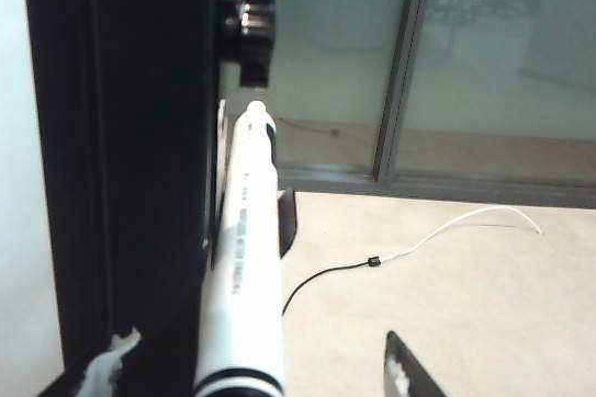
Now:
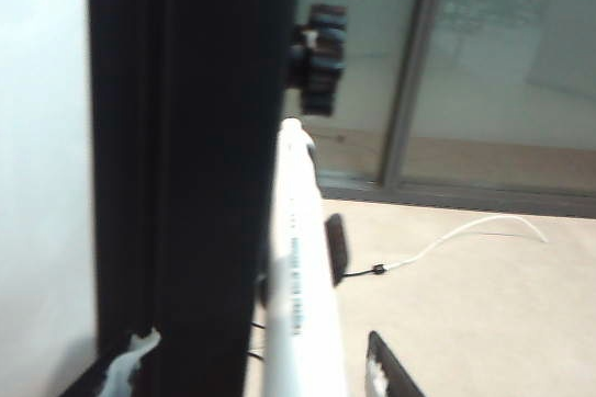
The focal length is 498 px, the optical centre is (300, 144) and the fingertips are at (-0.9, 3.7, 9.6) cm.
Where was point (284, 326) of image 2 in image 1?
[226, 286]
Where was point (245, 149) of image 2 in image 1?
[182, 120]
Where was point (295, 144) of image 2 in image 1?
[256, 123]
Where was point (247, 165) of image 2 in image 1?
[185, 134]
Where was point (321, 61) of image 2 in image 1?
[250, 32]
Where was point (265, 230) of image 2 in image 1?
[209, 199]
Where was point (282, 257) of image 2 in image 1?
[231, 226]
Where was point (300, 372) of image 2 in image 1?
[234, 325]
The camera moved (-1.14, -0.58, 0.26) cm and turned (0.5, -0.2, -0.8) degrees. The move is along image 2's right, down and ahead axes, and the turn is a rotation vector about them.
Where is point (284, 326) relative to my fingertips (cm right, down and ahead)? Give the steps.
Same point in image 1: (226, 286)
Lens distortion: small
With the camera's turn undone = (226, 286) rotated by (-0.5, 0.2, 0.8) degrees = (226, 290)
Disparity in x = 226 - 284 = -58 px
Pixels from centre = 226 - 300 = -74 px
Depth = (focal length * move right - pixels from centre * move ahead) / disparity = (498 * (-1.14) - (-74) * 0.26) / (-58) = (-567.72 - (-19.24)) / (-58) = -548.48 / (-58) = 9.5 cm
Right of the camera = (x - centre x) * depth / focal length = (284 - 300) * 9.5 / 498 = -0.3 cm
Down from the camera = (y - centre y) * depth / focal length = (326 - 144) * 9.5 / 498 = 3.5 cm
Offset = (right, down, depth) - fingertips = (-0.3, 3.5, 9.5) - (-0.9, 3.7, 9.6) = (0.6, -0.2, -0.1) cm
Between the fingers? yes
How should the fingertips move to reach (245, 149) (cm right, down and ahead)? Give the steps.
Same point in image 1: (182, 120)
Lens distortion: small
With the camera's turn undone = (182, 120) rotated by (-0.5, 0.2, 0.8) degrees = (184, 123)
Disparity in x = 184 - 245 = -61 px
Pixels from centre = 184 - 300 = -116 px
Depth = (focal length * move right - pixels from centre * move ahead) / disparity = (498 * (-1.14) - (-116) * 0.26) / (-61) = (-567.72 - (-30.16)) / (-61) = -537.56 / (-61) = 8.8 cm
Right of the camera = (x - centre x) * depth / focal length = (245 - 300) * 8.8 / 498 = -1.0 cm
Down from the camera = (y - centre y) * depth / focal length = (149 - 144) * 8.8 / 498 = 0.1 cm
Offset = (right, down, depth) - fingertips = (-1.0, 0.1, 8.8) - (-0.9, 3.7, 9.6) = (-0.1, -3.6, -0.8) cm
Between the fingers? no
